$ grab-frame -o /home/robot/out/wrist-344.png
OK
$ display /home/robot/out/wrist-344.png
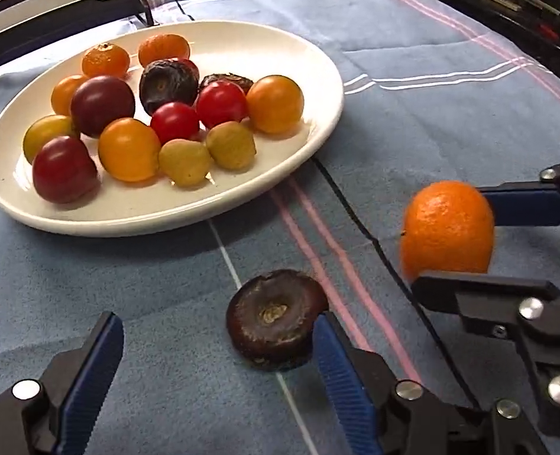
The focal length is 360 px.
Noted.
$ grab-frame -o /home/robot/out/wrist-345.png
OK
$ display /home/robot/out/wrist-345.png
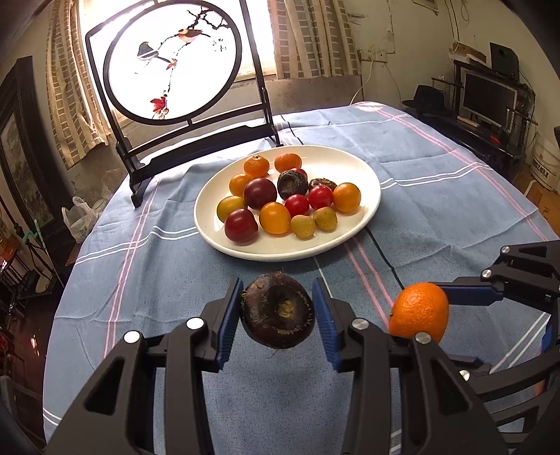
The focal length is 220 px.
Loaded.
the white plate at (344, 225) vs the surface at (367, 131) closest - The white plate at (344, 225)
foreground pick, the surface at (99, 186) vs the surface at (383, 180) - The surface at (383, 180)
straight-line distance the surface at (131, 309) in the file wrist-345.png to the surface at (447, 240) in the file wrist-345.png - 403 millimetres
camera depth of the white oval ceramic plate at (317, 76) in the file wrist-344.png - 242 millimetres
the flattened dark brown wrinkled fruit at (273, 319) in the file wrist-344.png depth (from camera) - 138 millimetres
